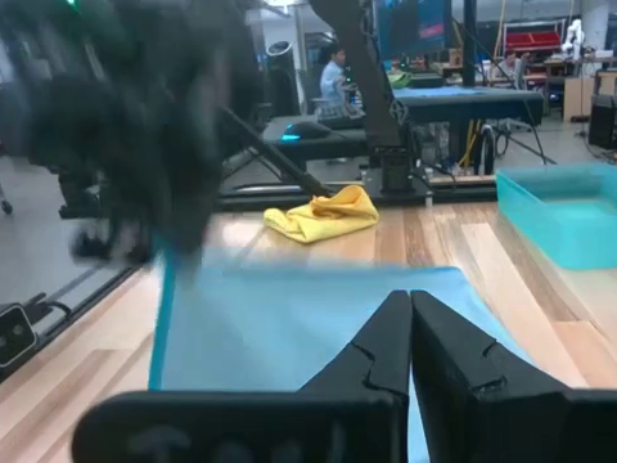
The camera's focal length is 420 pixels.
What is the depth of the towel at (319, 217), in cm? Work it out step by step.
True size ~ 15.0 cm
Edges: (276, 230), (370, 203)
Size in pixels = sqrt((370 - 276)**2 + (230 - 203)**2) = 98 px
Distance = focal length * true size / size in pixels = 420 * 15.0 / 98 = 64.3 cm
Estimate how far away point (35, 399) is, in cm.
33.8
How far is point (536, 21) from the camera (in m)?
3.923
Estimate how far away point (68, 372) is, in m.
0.366
